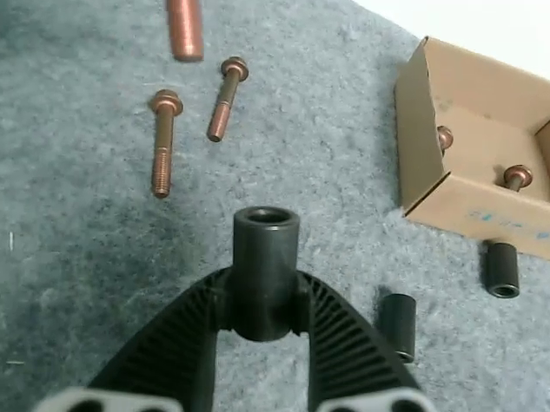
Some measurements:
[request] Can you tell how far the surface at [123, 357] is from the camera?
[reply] 8.4cm
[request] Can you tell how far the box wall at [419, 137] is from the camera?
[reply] 27.9cm
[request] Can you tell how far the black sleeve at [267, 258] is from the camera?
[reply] 10.6cm
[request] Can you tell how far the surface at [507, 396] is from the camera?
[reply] 22.0cm
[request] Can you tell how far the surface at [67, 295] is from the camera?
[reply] 18.6cm
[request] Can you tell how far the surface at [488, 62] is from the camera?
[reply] 33.1cm
